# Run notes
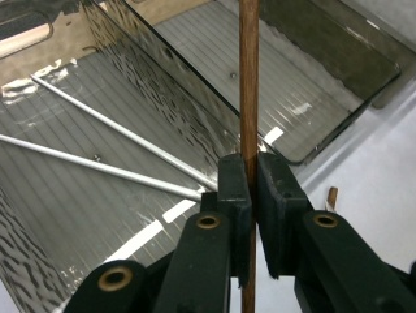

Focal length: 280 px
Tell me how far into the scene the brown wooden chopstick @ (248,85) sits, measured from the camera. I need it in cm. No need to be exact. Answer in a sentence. The range from the camera to the brown wooden chopstick @ (248,85) is 9 centimetres.
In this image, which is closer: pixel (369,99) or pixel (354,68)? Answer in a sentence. Of pixel (354,68) and pixel (369,99), the one nearer the lens is pixel (369,99).
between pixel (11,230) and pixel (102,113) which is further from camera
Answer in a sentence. From the camera's viewpoint, the farther of pixel (11,230) and pixel (102,113) is pixel (102,113).
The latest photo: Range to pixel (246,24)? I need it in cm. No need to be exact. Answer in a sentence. The estimated depth of pixel (246,24) from the camera is 8 centimetres.
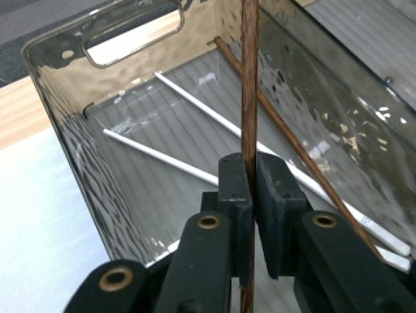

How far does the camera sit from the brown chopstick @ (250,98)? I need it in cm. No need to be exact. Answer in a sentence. In this image, the depth of the brown chopstick @ (250,98) is roughly 9 centimetres.
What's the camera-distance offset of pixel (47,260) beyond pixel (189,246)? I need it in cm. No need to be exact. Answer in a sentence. The front-to-back separation from pixel (189,246) back to pixel (47,260) is 15 centimetres.
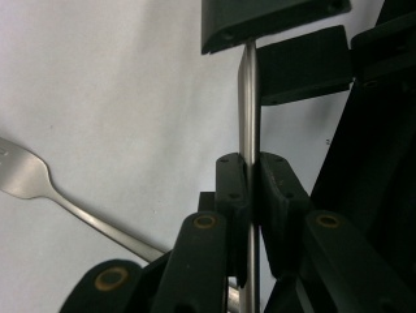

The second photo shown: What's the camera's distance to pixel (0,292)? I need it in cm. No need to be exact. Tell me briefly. Measured from the camera, pixel (0,292) is 20 centimetres away.
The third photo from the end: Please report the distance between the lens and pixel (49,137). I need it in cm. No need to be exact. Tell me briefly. Pixel (49,137) has a depth from the camera of 27 centimetres.
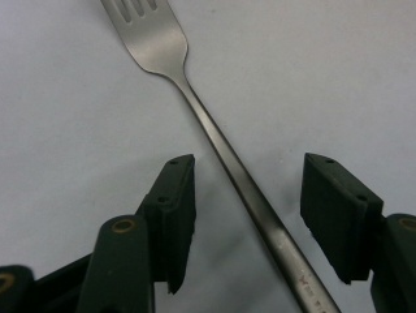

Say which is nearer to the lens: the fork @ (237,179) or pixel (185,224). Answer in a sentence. Of pixel (185,224) and the fork @ (237,179), the one nearer the lens is pixel (185,224).
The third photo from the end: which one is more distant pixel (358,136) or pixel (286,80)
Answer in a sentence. Checking pixel (358,136) against pixel (286,80), the farther from the camera turns out to be pixel (286,80).
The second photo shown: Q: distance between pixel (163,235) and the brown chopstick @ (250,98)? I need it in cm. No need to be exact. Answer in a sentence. In the real scene, pixel (163,235) and the brown chopstick @ (250,98) are separated by 15 centimetres, point to point.
